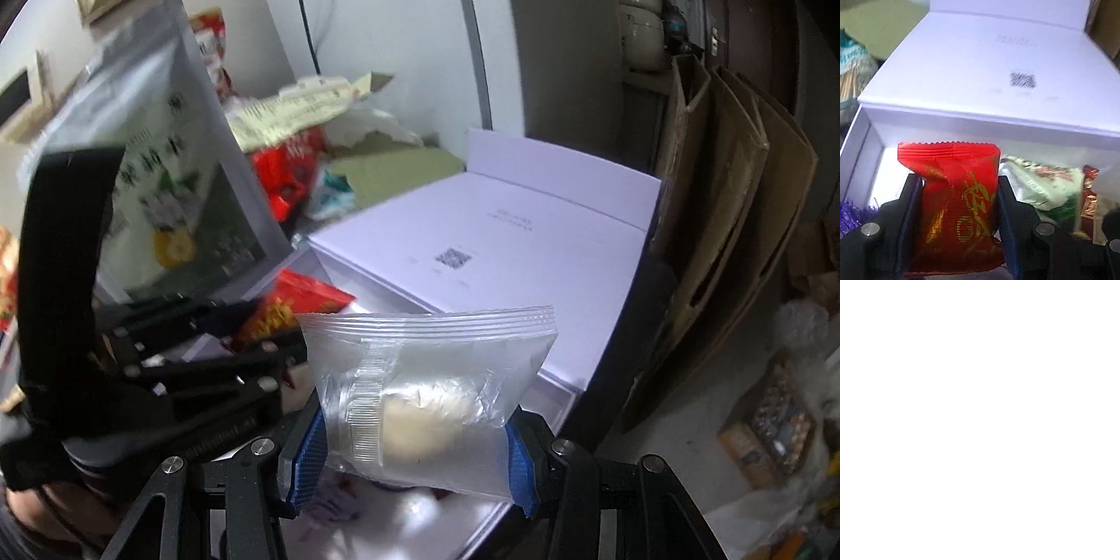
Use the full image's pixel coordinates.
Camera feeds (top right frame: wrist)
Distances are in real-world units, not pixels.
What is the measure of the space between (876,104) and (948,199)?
0.301 feet

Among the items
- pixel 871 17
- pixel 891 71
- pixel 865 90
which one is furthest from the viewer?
pixel 871 17

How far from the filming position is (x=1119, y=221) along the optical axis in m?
0.088

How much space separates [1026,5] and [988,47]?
125mm

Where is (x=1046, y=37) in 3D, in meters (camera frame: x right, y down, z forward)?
(0.079, -0.117, 0.267)

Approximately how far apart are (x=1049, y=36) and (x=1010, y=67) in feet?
0.365

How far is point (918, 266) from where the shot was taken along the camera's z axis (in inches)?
3.39

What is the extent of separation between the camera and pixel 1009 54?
0.218 m

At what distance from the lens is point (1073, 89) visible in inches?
7.36

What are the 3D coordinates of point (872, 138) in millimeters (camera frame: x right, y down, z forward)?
(-77, 0, 168)

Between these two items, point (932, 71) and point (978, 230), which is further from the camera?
point (932, 71)

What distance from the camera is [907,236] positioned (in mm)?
80

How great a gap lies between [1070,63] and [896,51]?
6.39 inches

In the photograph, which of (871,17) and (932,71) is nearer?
(932,71)

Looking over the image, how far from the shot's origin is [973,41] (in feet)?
0.762

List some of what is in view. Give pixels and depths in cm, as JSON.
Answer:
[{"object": "green-and-white packet", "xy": [1046, 187], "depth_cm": 16.7}, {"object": "red snack packet", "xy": [956, 208], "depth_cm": 9.3}, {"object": "open white box", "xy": [842, 163], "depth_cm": 13.3}, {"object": "purple wrapper", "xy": [848, 214], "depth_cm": 12.9}]

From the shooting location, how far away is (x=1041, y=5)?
0.292 metres

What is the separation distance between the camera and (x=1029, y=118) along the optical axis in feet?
0.508
